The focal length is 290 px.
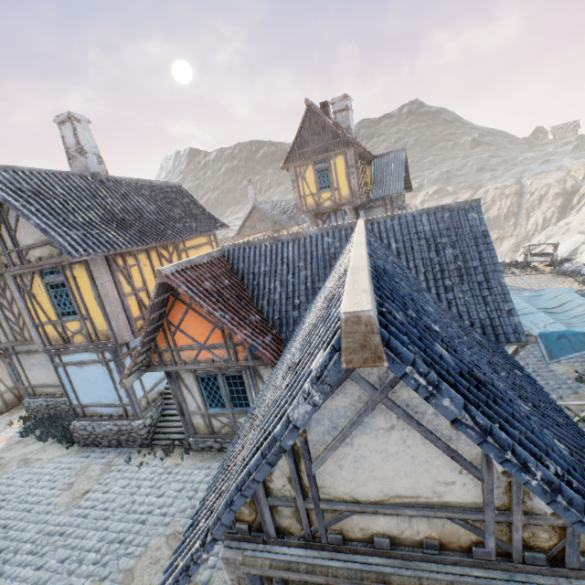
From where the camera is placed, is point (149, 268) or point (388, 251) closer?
point (388, 251)

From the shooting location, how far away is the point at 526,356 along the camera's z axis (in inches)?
450

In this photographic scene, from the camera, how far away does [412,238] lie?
26.4ft

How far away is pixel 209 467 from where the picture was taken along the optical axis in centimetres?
916

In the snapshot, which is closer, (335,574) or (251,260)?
(335,574)

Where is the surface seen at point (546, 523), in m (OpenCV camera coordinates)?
(2.20, 2.00, 2.54)

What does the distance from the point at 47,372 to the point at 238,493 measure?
15.7m

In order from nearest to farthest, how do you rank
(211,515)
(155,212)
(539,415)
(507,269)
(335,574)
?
(211,515) → (335,574) → (539,415) → (155,212) → (507,269)

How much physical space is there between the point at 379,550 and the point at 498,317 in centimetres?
566

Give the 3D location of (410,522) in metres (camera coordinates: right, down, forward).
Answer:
(1.17, 2.28, 2.90)

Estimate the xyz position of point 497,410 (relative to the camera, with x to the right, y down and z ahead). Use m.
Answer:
(1.39, 0.80, 1.98)

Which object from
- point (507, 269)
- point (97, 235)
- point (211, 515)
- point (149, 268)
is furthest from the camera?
point (507, 269)

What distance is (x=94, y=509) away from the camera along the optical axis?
848cm

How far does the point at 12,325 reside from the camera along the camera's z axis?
12.1 metres

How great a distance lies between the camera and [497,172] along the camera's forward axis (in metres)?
77.2

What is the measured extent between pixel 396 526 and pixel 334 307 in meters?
2.39

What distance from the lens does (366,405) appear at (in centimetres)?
259

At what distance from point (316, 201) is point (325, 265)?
11072mm

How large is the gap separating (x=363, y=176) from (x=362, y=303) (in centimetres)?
1946

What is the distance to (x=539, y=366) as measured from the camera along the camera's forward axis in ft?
35.3

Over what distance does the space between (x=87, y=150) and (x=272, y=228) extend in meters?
19.9

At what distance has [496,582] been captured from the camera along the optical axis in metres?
2.71

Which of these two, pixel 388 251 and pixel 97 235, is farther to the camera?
pixel 97 235
